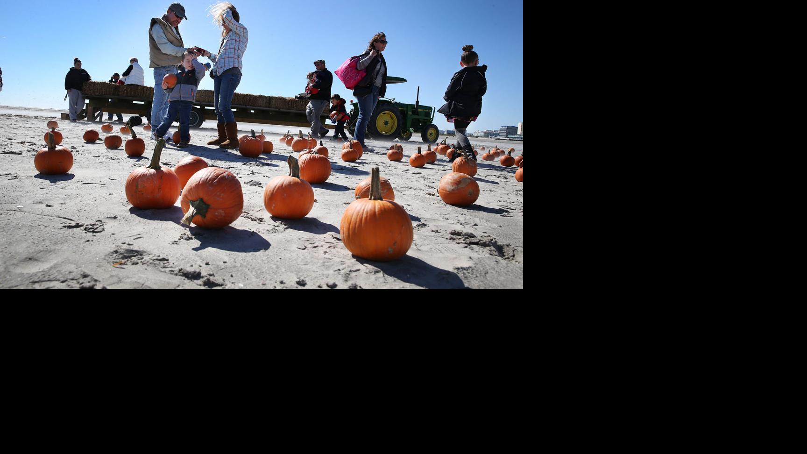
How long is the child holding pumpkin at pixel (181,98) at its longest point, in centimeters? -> It comes to about 95.9 cm.
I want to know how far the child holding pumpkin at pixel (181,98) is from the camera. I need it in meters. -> Depth: 4.806 m.
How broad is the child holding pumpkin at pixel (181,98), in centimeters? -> About 32.2 cm, judging by the image.
